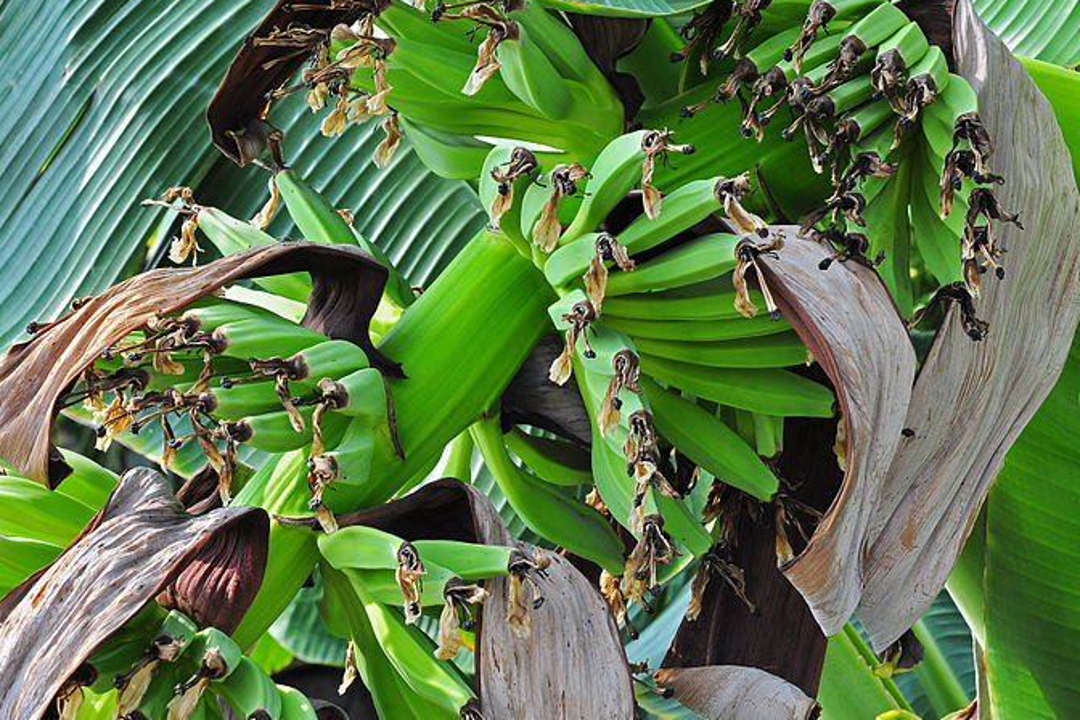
[request] How much is the width of the dried flower remnant located at (646,561)? A rough figure will do.
[reply] 0.02 m
[request] i wonder if the banana stem located at (426,402) is wider than 0.2 m
[reply] No
[request] How far apart are the green banana located at (744,388) and the dried flower remnant located at (646,561) in real space, point to point? A rough figure will do.
[reply] 0.15 m
[request] Looking at this picture, how long is the dried flower remnant located at (646,561)? A rough figure will do.
[reply] 0.05 m
[request] How far back from the lens is the dried flower remnant located at (646,561)? A rough figure will do.
[reply] 1.06 m
